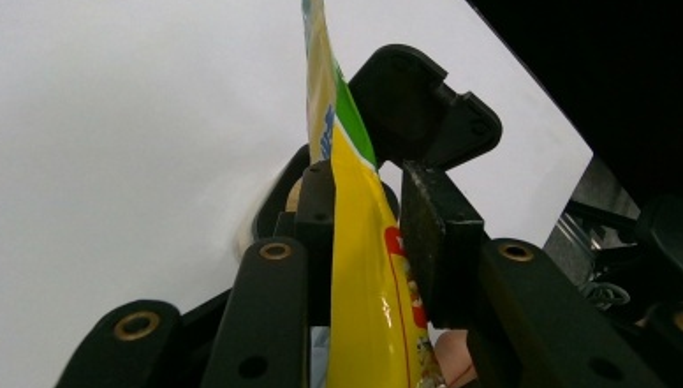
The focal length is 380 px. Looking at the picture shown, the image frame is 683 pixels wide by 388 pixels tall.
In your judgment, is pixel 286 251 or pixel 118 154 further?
pixel 118 154

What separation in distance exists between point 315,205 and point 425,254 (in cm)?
2.7

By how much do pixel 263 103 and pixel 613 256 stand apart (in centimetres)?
146.5

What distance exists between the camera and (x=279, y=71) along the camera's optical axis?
12.50 inches

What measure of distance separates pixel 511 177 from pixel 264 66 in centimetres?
27.0

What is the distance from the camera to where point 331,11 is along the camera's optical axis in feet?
1.17

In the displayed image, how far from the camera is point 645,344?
0.211ft

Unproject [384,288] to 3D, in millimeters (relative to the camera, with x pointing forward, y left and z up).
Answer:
(83, -9, -20)

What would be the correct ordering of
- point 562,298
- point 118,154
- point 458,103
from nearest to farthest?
1. point 562,298
2. point 458,103
3. point 118,154

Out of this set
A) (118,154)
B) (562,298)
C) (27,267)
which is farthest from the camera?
(118,154)

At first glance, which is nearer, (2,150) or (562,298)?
(562,298)

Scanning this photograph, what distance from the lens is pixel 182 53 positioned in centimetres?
28.6

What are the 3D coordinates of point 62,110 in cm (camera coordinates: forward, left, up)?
(24.3, 18.4, 5.5)

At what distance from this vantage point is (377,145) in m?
0.22

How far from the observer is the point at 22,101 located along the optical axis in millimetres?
235

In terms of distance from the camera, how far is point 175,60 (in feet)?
0.93

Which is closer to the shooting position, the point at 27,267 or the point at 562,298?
the point at 562,298

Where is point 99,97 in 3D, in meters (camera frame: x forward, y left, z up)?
(0.254, 0.166, 0.066)

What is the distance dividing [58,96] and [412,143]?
0.761ft

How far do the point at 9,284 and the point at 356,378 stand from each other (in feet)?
0.78

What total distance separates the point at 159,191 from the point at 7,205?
83mm

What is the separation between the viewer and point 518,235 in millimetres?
385

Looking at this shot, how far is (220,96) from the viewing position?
0.954 feet
